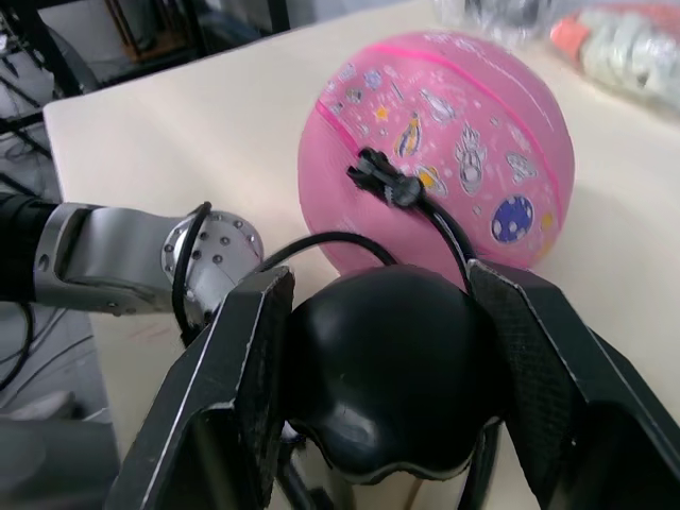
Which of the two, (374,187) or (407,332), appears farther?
(374,187)

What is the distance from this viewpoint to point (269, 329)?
0.244ft

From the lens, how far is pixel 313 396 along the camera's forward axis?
7.4 centimetres

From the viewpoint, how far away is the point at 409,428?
68 millimetres

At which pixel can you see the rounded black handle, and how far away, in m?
(383, 361), 0.072 m

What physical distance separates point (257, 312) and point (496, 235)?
17.0 cm

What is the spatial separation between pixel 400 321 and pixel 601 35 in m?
0.58

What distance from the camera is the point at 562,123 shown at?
9.10 inches

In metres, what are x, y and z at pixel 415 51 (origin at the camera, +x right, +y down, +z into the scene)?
(0.040, -0.106, 0.221)

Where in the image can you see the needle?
(385, 183)

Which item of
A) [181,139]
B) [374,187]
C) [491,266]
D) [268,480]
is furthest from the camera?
[181,139]

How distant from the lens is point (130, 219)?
242mm

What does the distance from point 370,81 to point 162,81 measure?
0.57 m

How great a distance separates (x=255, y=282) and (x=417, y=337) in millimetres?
33

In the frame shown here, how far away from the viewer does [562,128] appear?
228 millimetres

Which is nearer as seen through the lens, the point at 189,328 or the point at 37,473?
the point at 189,328

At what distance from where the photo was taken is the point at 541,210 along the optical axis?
0.22 meters

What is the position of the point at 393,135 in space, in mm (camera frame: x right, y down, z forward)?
(26, -56, 202)

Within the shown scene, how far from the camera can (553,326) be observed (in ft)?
0.21
